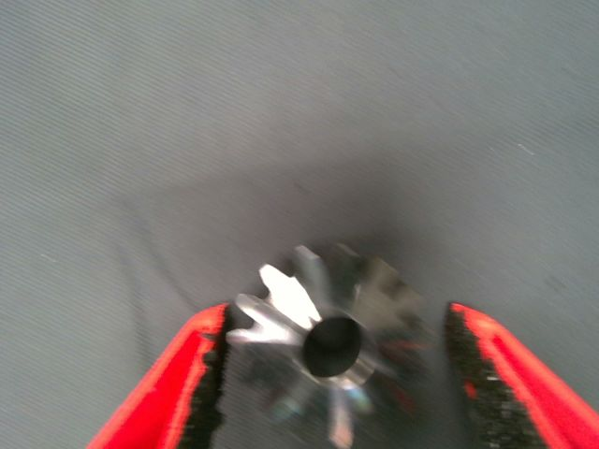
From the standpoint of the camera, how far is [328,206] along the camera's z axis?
10.3 cm

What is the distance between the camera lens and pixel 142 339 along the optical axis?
10.5 centimetres

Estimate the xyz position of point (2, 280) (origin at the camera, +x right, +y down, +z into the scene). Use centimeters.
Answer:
(-8.9, 1.5, 10.6)

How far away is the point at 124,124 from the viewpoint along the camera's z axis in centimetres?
10.3

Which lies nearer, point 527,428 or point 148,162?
point 527,428

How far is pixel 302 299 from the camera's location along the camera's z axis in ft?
0.258

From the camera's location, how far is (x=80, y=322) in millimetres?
106

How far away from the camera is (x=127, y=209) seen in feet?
0.342

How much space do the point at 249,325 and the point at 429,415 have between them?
0.058 m

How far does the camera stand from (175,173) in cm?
10.3

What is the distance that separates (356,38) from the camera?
0.102 meters

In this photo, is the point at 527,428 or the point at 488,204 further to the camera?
the point at 488,204

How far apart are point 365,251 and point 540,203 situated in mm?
51

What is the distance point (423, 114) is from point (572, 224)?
0.171 ft

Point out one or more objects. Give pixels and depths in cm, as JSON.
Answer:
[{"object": "smaller gear", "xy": [328, 341], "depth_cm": 8.0}]

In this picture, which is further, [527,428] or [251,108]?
[251,108]

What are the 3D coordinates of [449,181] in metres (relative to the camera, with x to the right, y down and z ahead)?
(0.040, -0.013, 0.103)

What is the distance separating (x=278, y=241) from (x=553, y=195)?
0.079 m
